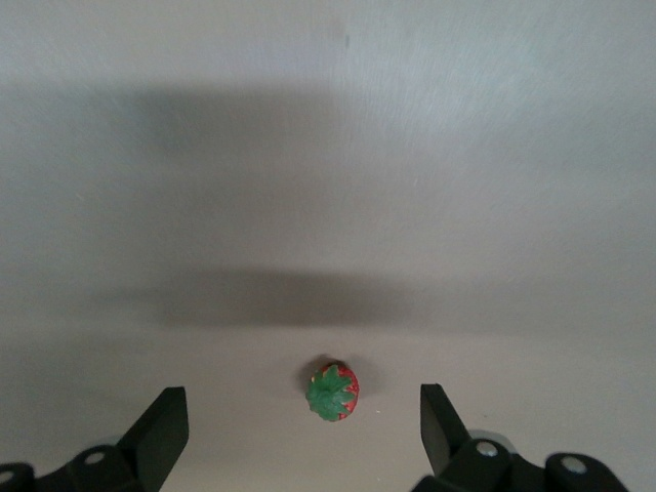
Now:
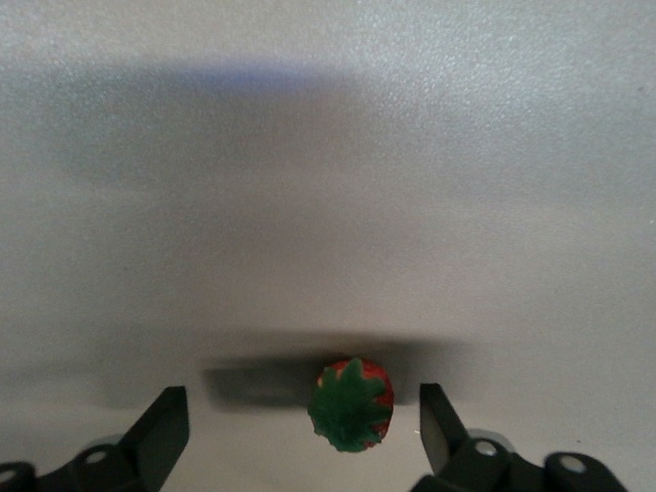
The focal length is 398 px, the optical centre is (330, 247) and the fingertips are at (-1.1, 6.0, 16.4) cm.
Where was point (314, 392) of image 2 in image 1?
[309, 385]
